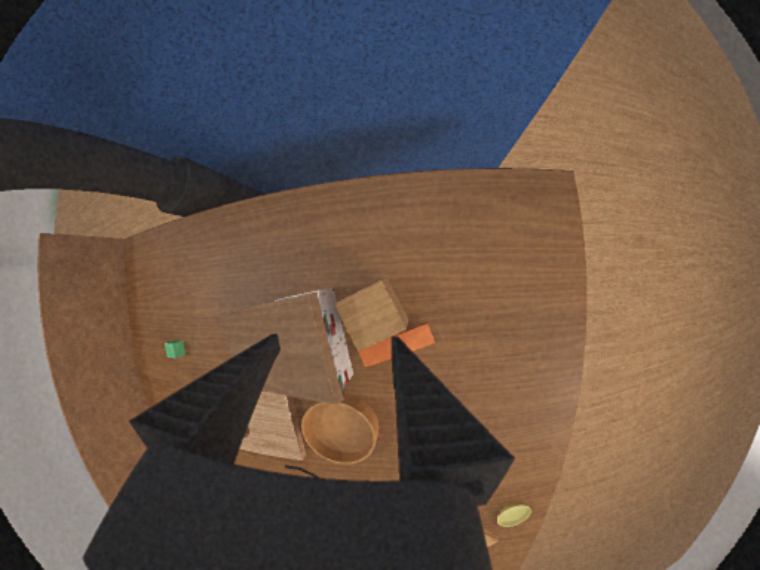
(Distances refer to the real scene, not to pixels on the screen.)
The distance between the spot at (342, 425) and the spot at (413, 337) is 5 in.
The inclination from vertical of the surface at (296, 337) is 66 degrees.
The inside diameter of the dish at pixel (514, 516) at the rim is 2 in.
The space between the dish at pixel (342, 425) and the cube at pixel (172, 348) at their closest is 9 in.
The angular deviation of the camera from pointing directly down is 9 degrees.
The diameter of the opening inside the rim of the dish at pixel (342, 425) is 3 in.
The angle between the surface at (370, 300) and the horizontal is 0 degrees.
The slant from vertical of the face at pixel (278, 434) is 90 degrees.
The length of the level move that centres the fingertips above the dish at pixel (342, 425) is 6 in.
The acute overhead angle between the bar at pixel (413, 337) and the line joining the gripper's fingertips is 22 degrees.
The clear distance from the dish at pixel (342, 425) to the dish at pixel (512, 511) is 9 in.
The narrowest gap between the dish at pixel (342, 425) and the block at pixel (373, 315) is 3 in.
